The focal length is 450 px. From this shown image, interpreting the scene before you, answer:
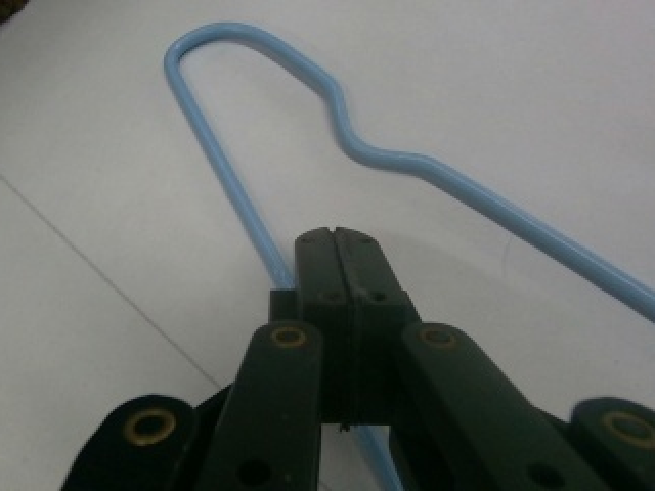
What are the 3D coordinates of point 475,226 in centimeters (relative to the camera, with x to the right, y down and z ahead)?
(3.8, -0.5, 11.8)

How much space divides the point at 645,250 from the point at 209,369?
4.38 inches

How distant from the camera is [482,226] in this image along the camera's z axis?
0.12 metres

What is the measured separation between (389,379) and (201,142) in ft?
0.30

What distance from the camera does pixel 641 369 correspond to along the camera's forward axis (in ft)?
0.35

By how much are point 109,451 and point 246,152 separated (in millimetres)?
95

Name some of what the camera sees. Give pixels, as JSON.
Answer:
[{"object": "light-blue wire hanger", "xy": [254, 219]}]

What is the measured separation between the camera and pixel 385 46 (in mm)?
137

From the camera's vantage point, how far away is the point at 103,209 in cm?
12.5

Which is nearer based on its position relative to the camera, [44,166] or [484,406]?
[484,406]

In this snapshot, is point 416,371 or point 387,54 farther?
point 387,54

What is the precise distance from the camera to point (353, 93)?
0.13 m

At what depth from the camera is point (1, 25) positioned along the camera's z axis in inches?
5.78

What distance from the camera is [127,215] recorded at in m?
0.12

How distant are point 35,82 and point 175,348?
103 millimetres

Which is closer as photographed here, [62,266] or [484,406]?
[484,406]

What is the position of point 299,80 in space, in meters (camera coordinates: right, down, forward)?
(-0.009, -0.050, 0.135)

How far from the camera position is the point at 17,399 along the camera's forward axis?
0.360ft
